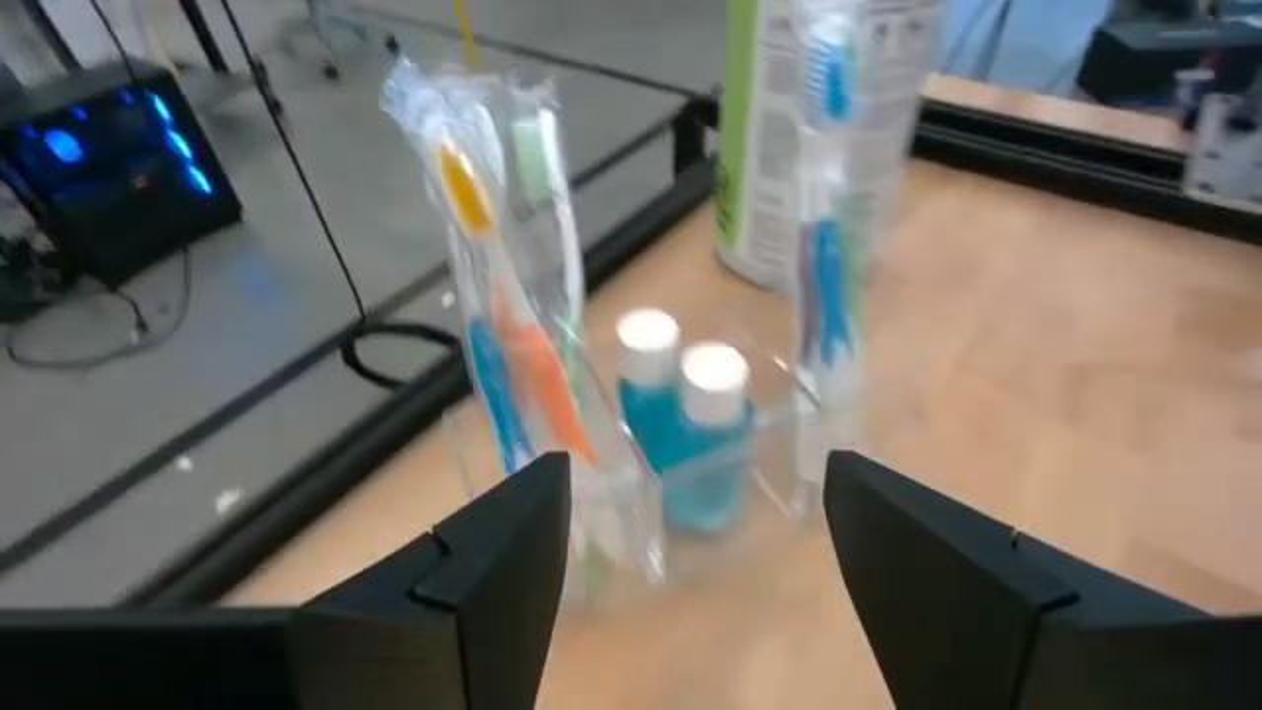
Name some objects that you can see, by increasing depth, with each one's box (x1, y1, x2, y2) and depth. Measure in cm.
- wrapped toothbrush: [383, 59, 661, 592]; 19.8 cm
- blue mouthwash bottle: [615, 310, 680, 475]; 23.5 cm
- clear plastic organizer: [442, 321, 830, 609]; 24.0 cm
- blue mouthwash bottle: [663, 343, 753, 534]; 24.6 cm
- wrapped toothbrush: [791, 0, 945, 481]; 29.5 cm

